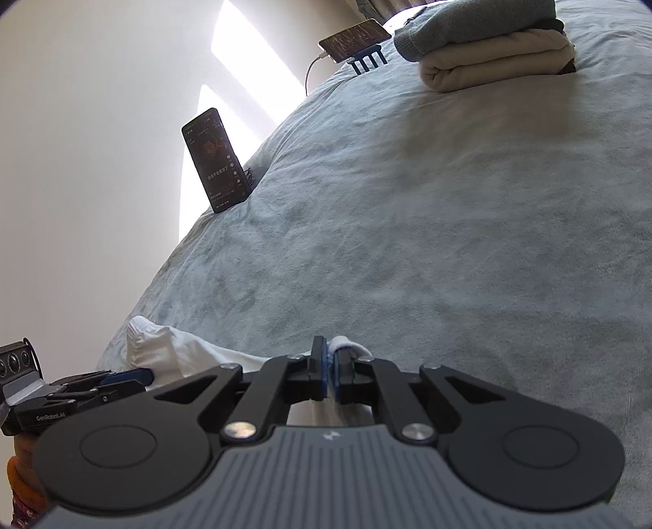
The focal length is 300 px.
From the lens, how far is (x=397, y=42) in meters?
0.27

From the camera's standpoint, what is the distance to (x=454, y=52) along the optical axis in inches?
9.68

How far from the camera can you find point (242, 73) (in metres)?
1.20

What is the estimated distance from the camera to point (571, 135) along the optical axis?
0.15 m

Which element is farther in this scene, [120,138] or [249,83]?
[249,83]

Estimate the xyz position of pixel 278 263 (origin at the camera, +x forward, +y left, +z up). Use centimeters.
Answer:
(26.2, 4.3, 0.7)

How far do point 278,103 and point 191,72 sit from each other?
0.48 metres

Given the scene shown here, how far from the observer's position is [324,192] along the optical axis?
297 millimetres

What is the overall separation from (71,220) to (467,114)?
114.1 cm

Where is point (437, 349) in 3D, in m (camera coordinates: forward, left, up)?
(0.132, -0.051, -0.037)

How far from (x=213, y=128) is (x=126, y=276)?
2.556ft

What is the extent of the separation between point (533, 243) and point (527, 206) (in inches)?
1.13

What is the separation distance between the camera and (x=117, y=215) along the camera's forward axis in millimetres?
882

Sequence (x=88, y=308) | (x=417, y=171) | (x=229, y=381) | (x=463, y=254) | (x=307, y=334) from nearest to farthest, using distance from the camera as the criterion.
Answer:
(x=229, y=381) → (x=463, y=254) → (x=307, y=334) → (x=417, y=171) → (x=88, y=308)

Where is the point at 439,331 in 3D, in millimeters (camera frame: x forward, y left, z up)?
(137, -53, -29)

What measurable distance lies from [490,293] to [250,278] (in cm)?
21.0

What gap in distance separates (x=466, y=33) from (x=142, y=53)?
1283 mm

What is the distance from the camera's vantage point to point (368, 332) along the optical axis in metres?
0.16

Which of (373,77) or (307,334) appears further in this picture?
(373,77)

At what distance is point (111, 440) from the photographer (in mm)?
43

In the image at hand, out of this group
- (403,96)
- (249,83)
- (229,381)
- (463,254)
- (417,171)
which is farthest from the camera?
(249,83)

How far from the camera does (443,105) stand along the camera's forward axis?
27.3 cm
